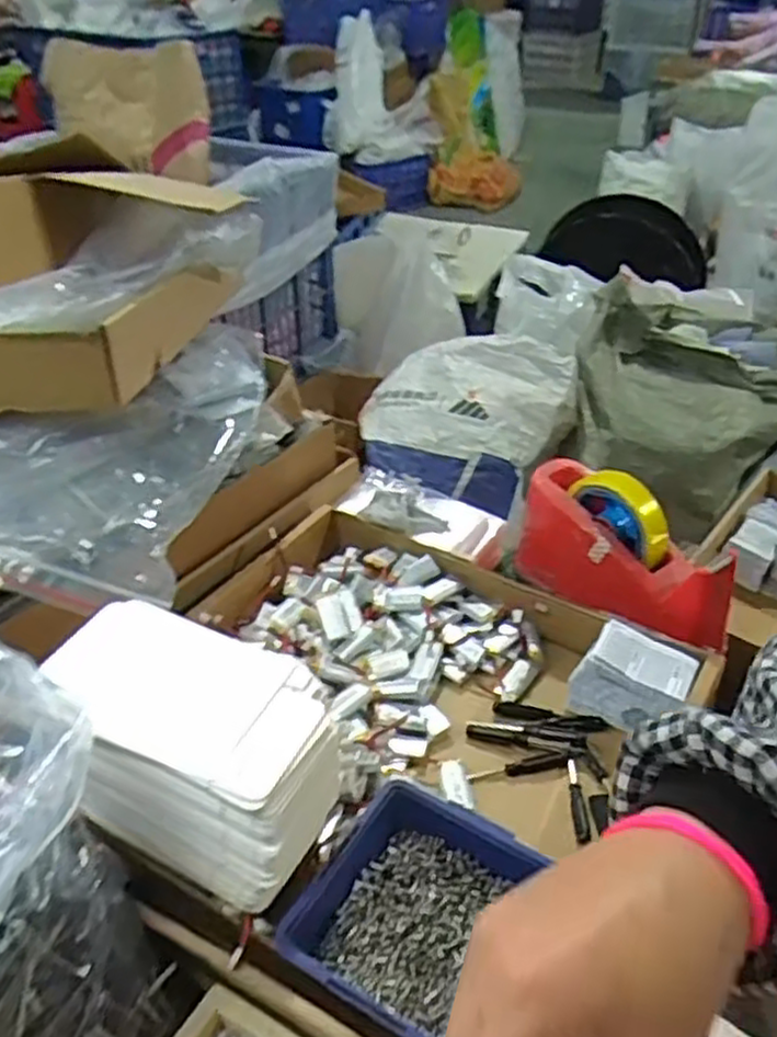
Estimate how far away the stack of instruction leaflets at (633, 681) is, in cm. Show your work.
Edge pixels: (582, 657), (685, 704)
Actual size ≈ 8.6 cm
Apparent size = sqrt((685 - 582)^2 + (704 - 657)^2) = 113 px
Focal length ≈ 820 px
Depth = focal length * actual size / apparent size = 820 * 8.6 / 113 = 62.4 cm
